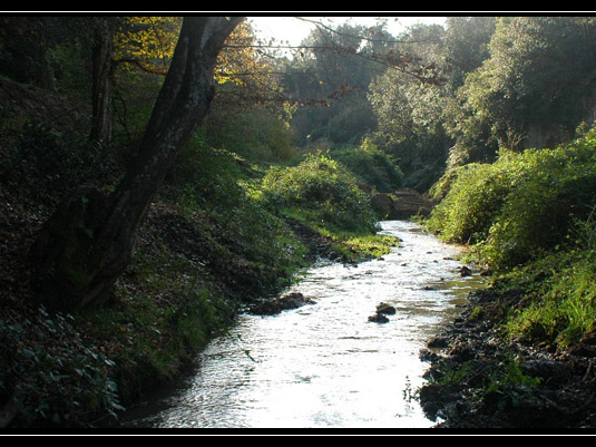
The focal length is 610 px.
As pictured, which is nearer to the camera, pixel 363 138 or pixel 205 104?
pixel 205 104

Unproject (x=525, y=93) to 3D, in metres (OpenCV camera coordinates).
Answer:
(10.29, -5.90, 27.47)

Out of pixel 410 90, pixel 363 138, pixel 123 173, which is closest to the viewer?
pixel 123 173

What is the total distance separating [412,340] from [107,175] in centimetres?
632

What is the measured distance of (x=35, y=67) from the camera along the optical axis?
1739 cm

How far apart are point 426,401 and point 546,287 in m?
3.77

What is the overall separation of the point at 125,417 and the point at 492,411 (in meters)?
3.30

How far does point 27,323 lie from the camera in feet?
19.6

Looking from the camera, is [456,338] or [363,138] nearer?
[456,338]

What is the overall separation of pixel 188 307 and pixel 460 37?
3375cm

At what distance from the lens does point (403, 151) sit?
46465mm

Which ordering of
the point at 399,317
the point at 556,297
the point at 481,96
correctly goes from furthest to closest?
the point at 481,96 > the point at 399,317 > the point at 556,297

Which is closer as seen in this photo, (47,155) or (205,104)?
(205,104)

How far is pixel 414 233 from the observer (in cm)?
2154

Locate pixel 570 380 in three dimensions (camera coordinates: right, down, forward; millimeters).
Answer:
(2537, 1460, 5625)

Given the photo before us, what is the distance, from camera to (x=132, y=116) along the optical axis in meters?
12.6

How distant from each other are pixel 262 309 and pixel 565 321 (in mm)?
4461

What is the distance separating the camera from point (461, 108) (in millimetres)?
33772

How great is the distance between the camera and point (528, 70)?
2722cm

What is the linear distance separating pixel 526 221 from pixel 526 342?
204 inches

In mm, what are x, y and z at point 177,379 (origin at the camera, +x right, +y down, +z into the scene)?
(-1302, 1690, 6687)

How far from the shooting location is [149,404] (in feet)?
19.7

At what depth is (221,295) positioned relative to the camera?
9862 millimetres
